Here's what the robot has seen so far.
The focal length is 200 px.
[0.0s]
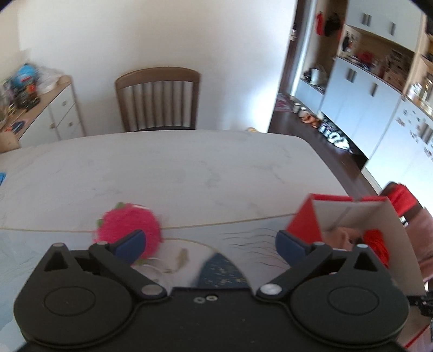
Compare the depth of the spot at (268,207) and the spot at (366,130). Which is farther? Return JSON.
{"estimate": "spot at (366,130)"}
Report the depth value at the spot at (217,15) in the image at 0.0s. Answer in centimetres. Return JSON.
{"estimate_cm": 77.0}
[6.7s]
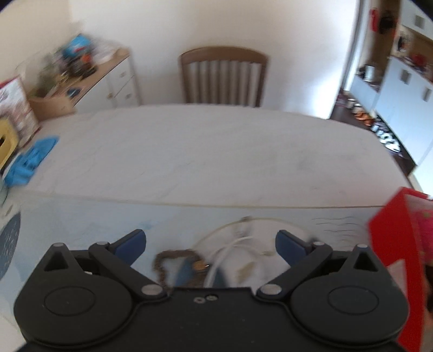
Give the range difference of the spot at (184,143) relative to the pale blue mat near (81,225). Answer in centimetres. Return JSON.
{"estimate_cm": 11.9}
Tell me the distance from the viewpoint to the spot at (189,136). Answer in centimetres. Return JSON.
{"estimate_cm": 41.6}
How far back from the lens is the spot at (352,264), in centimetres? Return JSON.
{"estimate_cm": 6.8}
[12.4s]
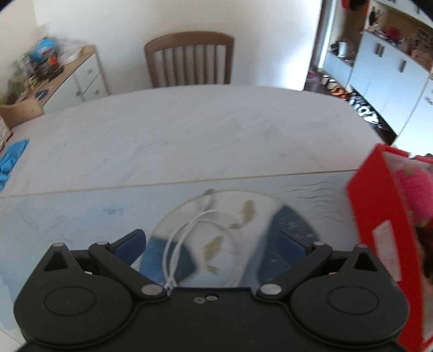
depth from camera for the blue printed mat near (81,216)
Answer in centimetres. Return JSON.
{"estimate_cm": 25.5}
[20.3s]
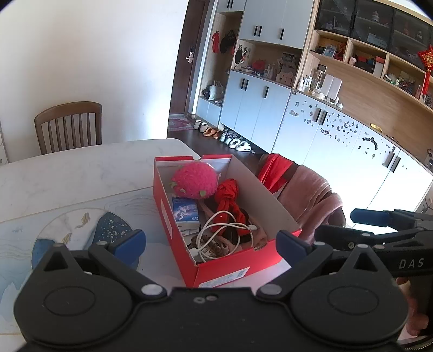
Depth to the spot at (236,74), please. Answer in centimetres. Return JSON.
{"estimate_cm": 230.7}
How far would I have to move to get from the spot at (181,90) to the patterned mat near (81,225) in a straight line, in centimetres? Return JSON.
{"estimate_cm": 310.9}
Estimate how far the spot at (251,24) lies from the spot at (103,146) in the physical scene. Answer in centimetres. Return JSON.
{"estimate_cm": 234.7}
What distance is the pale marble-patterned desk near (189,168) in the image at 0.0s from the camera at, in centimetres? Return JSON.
{"estimate_cm": 43.0}
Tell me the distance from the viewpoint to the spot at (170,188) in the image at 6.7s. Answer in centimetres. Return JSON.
{"estimate_cm": 33.5}
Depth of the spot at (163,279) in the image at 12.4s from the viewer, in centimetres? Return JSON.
{"estimate_cm": 21.1}
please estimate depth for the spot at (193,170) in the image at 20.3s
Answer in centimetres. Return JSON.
{"estimate_cm": 40.2}
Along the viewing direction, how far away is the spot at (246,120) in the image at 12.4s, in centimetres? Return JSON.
{"estimate_cm": 37.8}
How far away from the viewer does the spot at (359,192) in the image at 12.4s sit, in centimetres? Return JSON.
{"estimate_cm": 24.2}
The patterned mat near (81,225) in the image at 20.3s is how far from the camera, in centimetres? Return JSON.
{"estimate_cm": 36.0}
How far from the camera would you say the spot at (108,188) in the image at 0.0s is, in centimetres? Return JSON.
{"estimate_cm": 36.9}
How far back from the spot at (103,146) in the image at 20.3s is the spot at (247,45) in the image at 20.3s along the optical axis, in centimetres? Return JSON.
{"estimate_cm": 158.1}
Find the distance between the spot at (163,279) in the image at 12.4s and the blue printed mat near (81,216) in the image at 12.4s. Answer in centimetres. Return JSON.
{"estimate_cm": 16.0}
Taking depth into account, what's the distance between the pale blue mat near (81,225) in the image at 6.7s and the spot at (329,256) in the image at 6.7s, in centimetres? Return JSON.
{"estimate_cm": 34.8}
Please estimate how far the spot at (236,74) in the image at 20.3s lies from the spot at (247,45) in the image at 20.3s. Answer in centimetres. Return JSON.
{"estimate_cm": 48.9}
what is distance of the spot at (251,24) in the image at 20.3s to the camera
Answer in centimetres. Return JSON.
{"estimate_cm": 185.5}
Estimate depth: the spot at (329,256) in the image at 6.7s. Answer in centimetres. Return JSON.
{"estimate_cm": 8.0}
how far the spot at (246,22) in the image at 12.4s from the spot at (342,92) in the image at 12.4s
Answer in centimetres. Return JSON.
{"estimate_cm": 182.7}
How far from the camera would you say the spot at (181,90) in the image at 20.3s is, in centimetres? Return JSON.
{"estimate_cm": 301.1}
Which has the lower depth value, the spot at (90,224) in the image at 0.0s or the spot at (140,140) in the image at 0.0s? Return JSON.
{"estimate": "spot at (90,224) in the image at 0.0s"}
